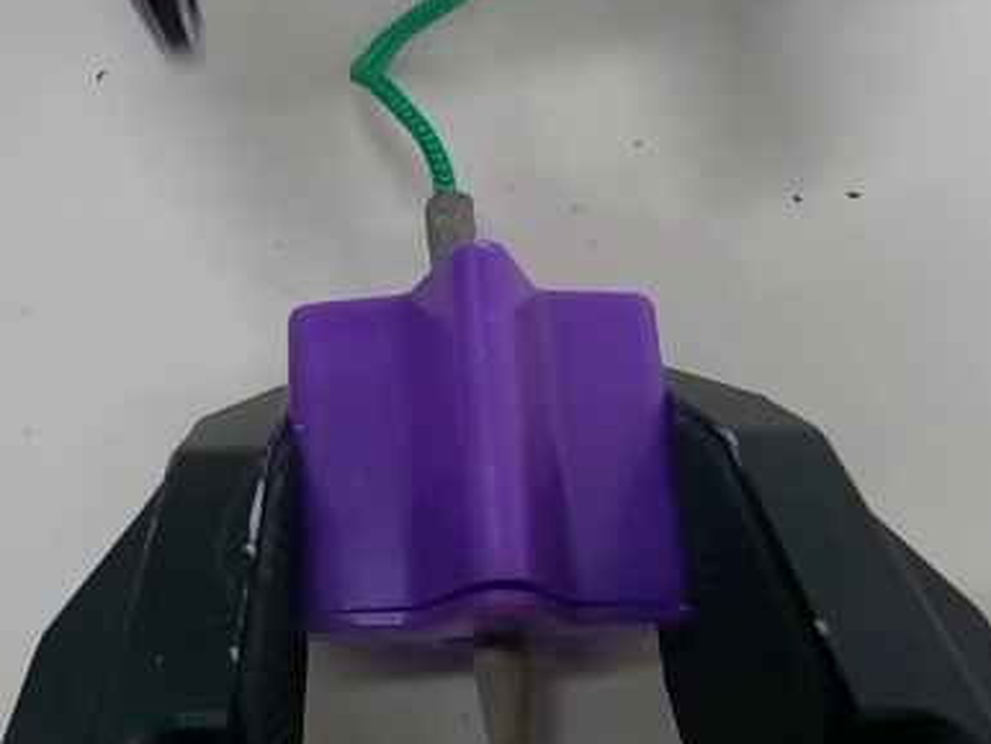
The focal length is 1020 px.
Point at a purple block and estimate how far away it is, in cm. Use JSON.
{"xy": [477, 413], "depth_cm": 7.5}
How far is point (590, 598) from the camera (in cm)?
7.6
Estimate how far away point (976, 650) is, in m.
0.06
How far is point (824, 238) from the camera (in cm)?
11.0
